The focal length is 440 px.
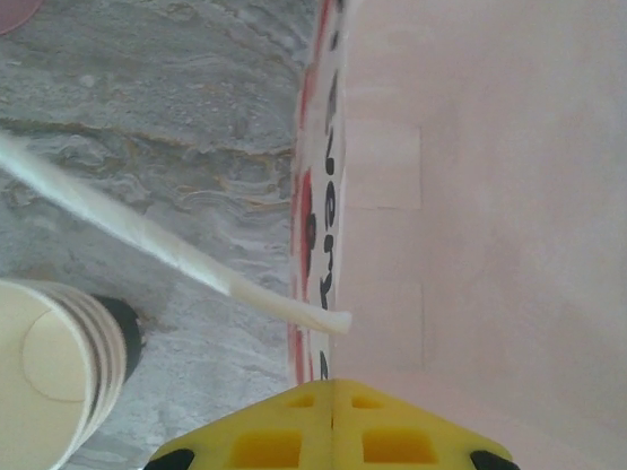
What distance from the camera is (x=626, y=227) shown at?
0.647 ft

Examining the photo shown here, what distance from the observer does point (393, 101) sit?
0.339 meters

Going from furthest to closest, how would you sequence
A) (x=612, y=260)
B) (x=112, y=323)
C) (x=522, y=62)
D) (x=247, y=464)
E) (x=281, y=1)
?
(x=281, y=1) → (x=522, y=62) → (x=112, y=323) → (x=612, y=260) → (x=247, y=464)

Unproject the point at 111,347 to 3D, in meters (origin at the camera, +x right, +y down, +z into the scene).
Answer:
(-0.096, 0.054, 0.212)

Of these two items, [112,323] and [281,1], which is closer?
[112,323]

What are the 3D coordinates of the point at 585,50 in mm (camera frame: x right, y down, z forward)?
(132, -90, 211)

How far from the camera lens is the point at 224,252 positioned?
350mm

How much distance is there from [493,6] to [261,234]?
22.0 cm

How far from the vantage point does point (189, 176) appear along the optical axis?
13.89 inches

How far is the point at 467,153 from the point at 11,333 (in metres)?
0.306

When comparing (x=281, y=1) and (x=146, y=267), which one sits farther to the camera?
(x=281, y=1)

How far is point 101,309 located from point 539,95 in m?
0.256

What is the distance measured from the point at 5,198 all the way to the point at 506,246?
1.168 feet

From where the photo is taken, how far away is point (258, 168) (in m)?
0.360

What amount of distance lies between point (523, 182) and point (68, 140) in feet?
1.069

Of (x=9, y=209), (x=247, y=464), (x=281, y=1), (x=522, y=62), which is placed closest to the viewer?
(x=247, y=464)

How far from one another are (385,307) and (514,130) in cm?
16.2

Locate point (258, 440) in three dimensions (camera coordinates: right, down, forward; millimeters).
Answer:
(-9, 33, 70)

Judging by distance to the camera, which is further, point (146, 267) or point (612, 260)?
point (146, 267)

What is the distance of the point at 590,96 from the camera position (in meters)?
0.210

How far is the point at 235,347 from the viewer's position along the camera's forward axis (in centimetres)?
34.3

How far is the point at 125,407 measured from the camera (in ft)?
1.078

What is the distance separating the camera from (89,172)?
0.343 metres
